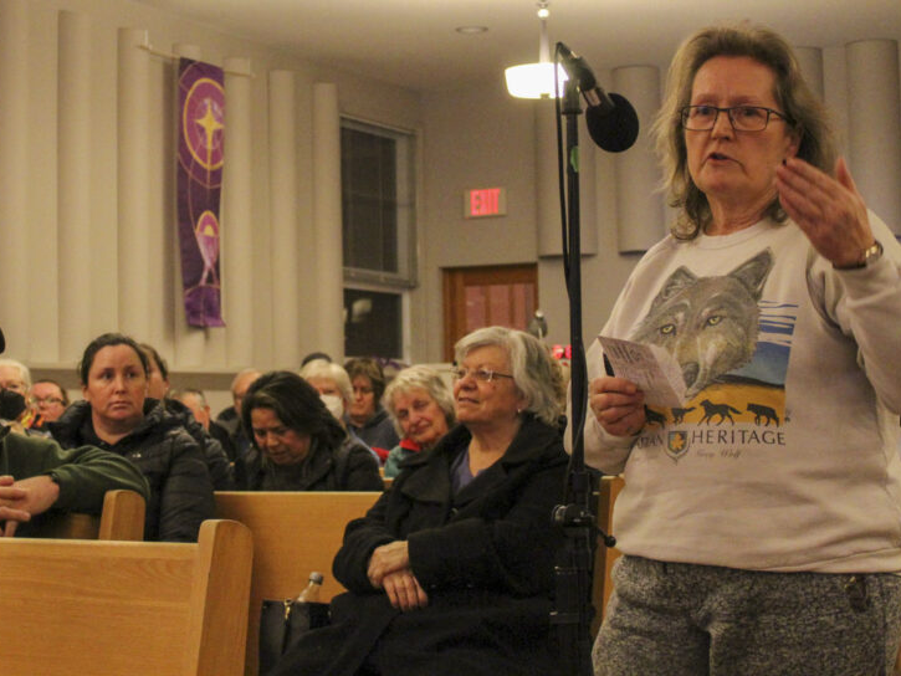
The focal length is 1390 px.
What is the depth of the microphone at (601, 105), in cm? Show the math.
Opposite edges: (562, 42), (609, 152)
Real span parallel to the image plane ≈ 16.2 cm
Span in the image = sqrt((609 - 562)^2 + (152 - 42)^2) = 120 px
Distance from the camera = focal length * real span / span in the image = 1390 * 16.2 / 120 = 187.7 cm
